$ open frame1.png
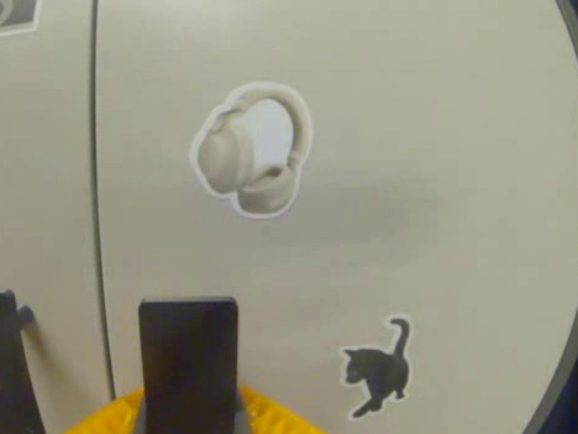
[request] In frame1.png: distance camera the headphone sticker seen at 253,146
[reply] The camera sees the headphone sticker seen at 253,146 at a depth of 13.5 centimeters.
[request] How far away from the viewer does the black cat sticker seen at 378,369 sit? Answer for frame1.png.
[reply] The black cat sticker seen at 378,369 sits 15.4 centimeters from the camera.
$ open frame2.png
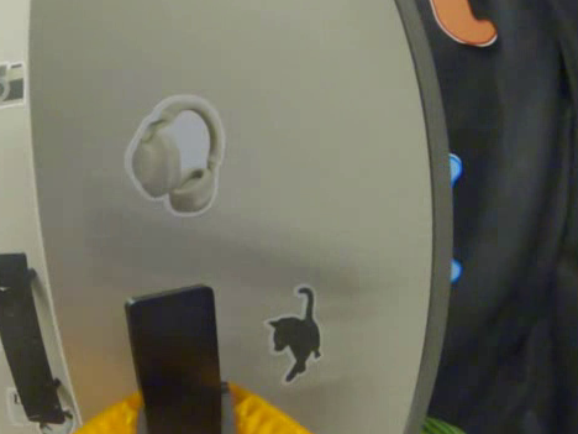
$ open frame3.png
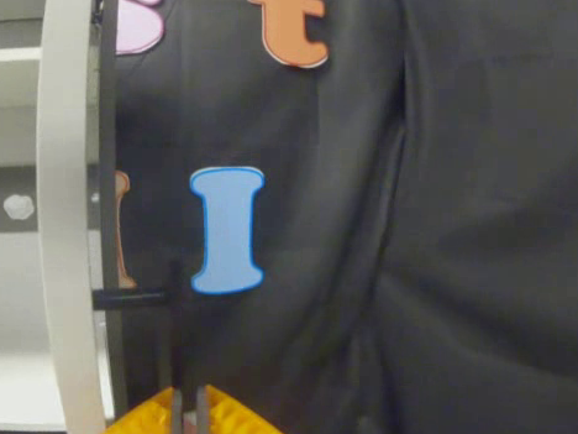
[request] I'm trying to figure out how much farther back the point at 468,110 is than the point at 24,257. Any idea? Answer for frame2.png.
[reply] The distance from the camera to the point at 468,110 exceeds that to the point at 24,257 by 54.4 centimeters.
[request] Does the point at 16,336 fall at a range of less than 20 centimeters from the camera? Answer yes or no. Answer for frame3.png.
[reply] no
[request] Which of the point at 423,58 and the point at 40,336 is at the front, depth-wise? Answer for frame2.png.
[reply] Between the point at 423,58 and the point at 40,336, the lens is nearest to the point at 40,336.
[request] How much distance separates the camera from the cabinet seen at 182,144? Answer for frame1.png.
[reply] The depth of the cabinet seen at 182,144 is 12.9 centimeters.
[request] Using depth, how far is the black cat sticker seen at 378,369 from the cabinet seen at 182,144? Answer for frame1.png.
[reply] In the real scene, the black cat sticker seen at 378,369 and the cabinet seen at 182,144 are separated by 12.8 centimeters, point to point.
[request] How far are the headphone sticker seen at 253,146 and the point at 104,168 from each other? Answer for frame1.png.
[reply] Measured in 3D, the distance from the headphone sticker seen at 253,146 to the point at 104,168 is 5.3 centimeters.
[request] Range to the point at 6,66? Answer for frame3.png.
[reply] The point at 6,66 lies at roughly 21.0 centimeters from the camera.
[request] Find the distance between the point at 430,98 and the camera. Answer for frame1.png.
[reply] The point at 430,98 sits 14.8 centimeters from the camera.
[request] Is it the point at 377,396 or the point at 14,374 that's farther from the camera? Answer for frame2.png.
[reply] Comparing the point at 14,374 and the point at 377,396, the more distant object is the point at 377,396.
